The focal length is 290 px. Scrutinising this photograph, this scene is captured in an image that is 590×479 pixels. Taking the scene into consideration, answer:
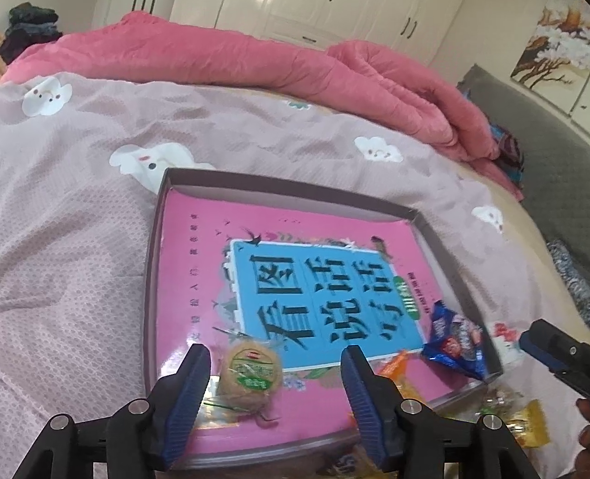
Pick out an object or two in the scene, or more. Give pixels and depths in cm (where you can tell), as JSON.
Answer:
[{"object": "shallow grey tray", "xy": [153, 284], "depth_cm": 16.8}, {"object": "blue biscuit packet", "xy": [454, 344], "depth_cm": 21.2}, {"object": "round cookie packet", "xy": [250, 372], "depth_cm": 14.1}, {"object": "mauve printed bedspread", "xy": [28, 237]}]

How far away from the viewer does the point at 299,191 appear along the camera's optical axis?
0.29 meters

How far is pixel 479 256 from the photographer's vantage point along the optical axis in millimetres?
372

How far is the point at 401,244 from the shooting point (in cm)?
32.6

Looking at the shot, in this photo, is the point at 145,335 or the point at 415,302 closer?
the point at 145,335

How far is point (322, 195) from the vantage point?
0.995ft

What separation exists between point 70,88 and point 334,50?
2.771 ft

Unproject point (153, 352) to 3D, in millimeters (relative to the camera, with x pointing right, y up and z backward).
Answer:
(-82, -64, -142)

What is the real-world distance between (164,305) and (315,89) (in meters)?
0.66

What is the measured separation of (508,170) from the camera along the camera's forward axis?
1.20 m

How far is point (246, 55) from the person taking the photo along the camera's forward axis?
0.56 metres

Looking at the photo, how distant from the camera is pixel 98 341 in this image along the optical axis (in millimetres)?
135

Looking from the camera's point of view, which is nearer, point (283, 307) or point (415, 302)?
point (283, 307)

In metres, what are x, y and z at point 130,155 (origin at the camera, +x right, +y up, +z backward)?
(-0.174, 0.096, -0.264)

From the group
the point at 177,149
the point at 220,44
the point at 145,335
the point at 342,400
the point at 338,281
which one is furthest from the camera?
the point at 220,44

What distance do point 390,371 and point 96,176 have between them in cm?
28.6

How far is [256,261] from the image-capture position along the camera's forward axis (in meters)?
0.23

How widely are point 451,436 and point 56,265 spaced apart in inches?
9.77
